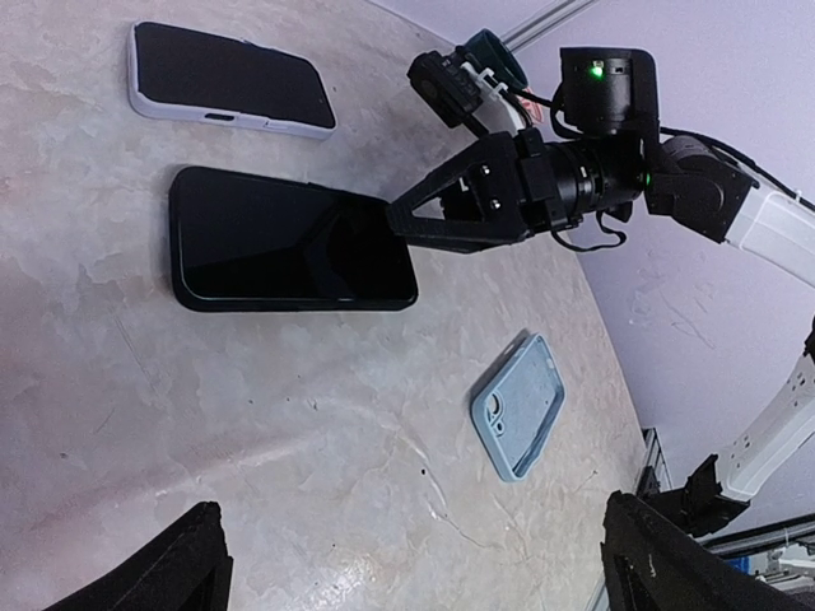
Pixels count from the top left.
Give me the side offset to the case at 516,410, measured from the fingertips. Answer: right: 8.9 cm
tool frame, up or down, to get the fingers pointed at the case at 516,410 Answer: down
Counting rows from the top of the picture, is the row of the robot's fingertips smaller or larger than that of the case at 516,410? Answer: larger
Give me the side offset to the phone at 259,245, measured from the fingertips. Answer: left: 7.7 cm
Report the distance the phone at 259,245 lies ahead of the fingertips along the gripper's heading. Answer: 14.8 cm
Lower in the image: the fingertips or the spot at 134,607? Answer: the spot at 134,607
